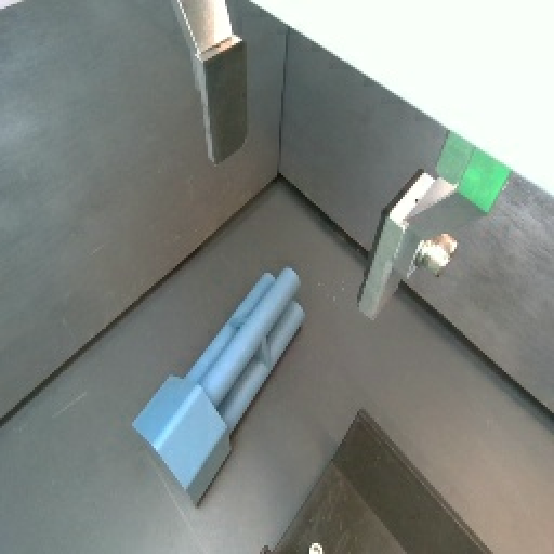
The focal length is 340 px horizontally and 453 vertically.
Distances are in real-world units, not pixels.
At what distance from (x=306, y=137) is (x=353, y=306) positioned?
0.518 ft

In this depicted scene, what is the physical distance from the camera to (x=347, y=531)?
24.0cm

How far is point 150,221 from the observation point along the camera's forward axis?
332 millimetres

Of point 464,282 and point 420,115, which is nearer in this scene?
point 464,282

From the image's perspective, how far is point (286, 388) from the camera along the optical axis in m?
0.30

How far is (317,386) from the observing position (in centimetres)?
29.7

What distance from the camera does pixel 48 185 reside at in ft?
0.94

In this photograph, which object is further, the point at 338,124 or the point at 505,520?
the point at 338,124

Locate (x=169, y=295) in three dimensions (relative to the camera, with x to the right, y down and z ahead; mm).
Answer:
(-101, 12, 340)

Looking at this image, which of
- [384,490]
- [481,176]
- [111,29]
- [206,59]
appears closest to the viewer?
[481,176]

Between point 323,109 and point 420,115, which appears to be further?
point 323,109

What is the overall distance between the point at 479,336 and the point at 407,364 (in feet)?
0.21

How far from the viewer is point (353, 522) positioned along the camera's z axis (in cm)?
24.3

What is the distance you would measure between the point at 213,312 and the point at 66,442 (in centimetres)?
14.7

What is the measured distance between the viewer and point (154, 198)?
13.12 inches

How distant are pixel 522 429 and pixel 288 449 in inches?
7.65

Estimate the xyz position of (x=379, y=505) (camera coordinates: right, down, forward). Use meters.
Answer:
(0.079, 0.122, 0.243)

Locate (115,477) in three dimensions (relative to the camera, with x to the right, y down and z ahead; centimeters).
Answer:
(-12.1, 11.7, 26.4)

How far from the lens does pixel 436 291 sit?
318 mm

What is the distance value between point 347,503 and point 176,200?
258 mm

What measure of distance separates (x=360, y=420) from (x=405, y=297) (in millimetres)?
130

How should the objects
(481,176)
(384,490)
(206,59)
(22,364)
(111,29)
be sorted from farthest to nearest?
(111,29) > (22,364) > (384,490) > (206,59) > (481,176)

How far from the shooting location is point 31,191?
0.923 ft
